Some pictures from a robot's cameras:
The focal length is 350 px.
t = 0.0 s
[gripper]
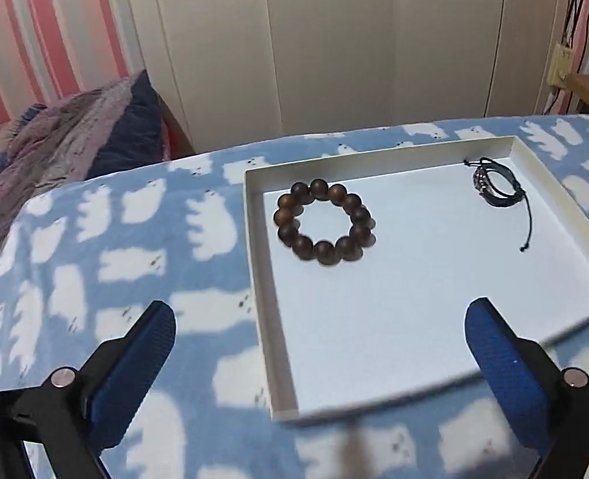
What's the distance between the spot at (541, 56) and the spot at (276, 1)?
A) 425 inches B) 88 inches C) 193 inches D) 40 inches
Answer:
D
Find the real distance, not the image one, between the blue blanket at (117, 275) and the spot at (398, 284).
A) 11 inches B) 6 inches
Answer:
A
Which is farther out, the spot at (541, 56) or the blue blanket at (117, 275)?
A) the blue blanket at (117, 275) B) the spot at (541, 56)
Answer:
B
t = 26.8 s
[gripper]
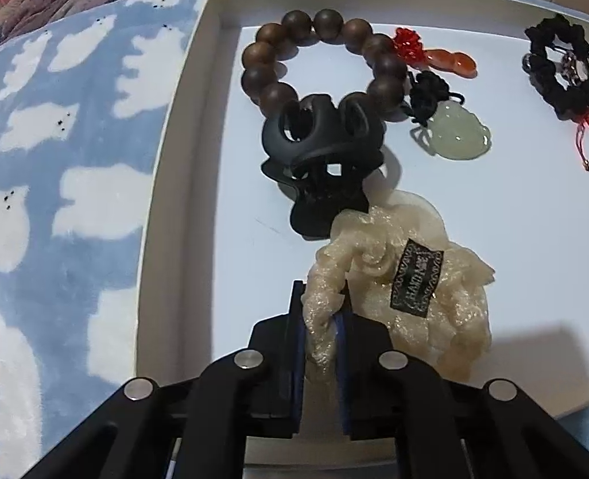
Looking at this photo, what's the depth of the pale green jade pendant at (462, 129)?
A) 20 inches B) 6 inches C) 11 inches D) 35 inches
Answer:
B
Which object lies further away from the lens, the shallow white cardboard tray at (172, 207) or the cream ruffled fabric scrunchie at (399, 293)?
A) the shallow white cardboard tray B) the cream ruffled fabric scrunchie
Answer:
A
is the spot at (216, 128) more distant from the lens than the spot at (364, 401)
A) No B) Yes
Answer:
B
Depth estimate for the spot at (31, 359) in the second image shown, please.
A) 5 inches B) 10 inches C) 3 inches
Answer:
A
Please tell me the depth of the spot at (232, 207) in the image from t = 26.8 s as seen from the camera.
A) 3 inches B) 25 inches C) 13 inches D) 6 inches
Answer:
D
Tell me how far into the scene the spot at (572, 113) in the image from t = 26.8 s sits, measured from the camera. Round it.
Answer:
7 inches
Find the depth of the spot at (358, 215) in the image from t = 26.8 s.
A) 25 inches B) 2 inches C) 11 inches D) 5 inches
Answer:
D
